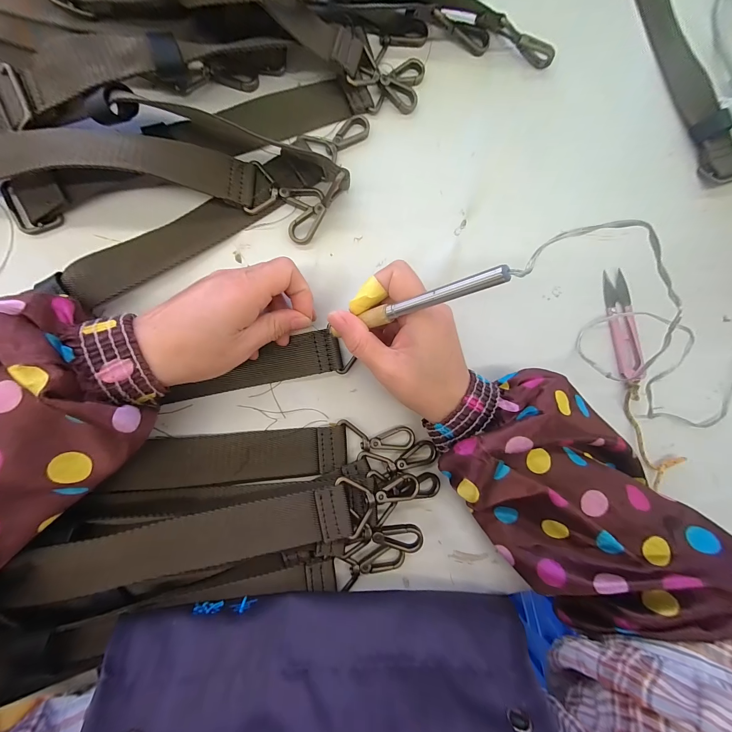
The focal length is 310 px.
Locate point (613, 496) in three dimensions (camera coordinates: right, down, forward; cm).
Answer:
(16.8, 8.9, 21.0)

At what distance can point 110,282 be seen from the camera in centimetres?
22.9

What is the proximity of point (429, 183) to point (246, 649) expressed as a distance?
14.52 inches

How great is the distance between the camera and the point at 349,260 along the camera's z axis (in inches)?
10.39

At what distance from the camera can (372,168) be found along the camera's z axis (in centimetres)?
26.8

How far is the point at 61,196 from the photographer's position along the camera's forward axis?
22.6cm

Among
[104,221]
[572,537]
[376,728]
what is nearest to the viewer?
[376,728]

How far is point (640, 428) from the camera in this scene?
27.7cm

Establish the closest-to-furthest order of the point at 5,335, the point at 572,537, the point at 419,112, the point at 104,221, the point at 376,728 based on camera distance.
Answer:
1. the point at 5,335
2. the point at 376,728
3. the point at 572,537
4. the point at 104,221
5. the point at 419,112

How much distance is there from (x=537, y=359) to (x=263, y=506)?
0.850 ft

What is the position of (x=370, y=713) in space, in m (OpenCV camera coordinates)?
(0.003, 0.191, 0.170)

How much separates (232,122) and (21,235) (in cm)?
18.2

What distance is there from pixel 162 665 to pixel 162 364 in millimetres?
166

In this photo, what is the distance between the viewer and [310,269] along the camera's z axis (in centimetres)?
25.8

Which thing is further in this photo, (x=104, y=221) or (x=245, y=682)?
(x=104, y=221)

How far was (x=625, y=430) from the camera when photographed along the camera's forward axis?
0.284m

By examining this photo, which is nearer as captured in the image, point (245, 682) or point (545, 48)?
point (245, 682)

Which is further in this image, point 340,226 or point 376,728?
point 340,226

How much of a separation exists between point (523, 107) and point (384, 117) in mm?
135

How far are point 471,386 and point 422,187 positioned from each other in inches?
7.29

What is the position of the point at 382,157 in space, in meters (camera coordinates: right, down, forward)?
(0.014, -0.182, 0.270)

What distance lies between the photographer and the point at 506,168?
28.0cm

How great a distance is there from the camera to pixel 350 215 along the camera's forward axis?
265 millimetres
